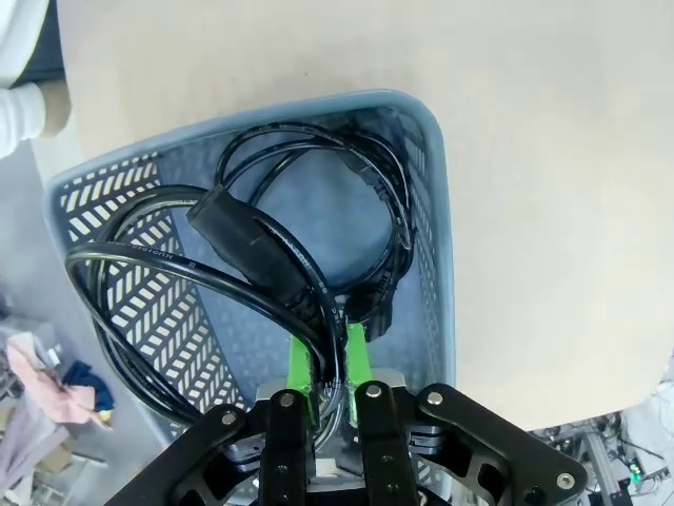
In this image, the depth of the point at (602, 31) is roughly 20.0 cm.
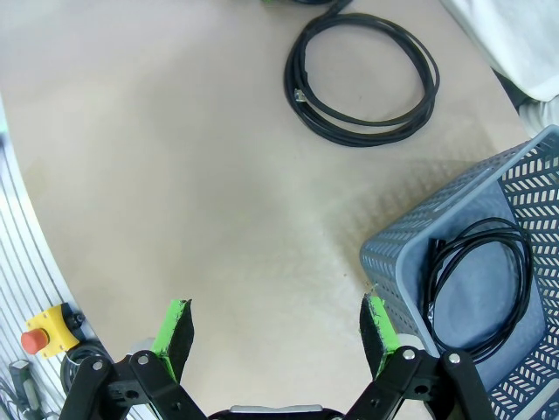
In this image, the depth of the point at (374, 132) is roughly 31.5 cm.
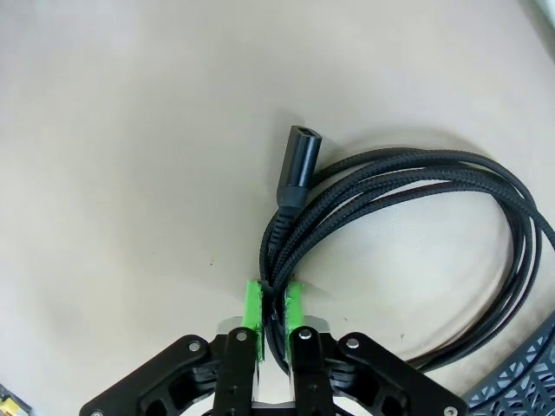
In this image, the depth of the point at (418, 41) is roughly 11.3 cm.
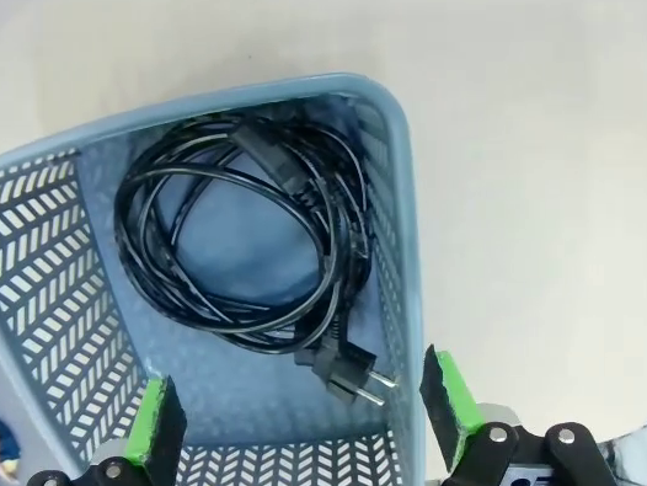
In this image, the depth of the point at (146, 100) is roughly 27.0 cm.
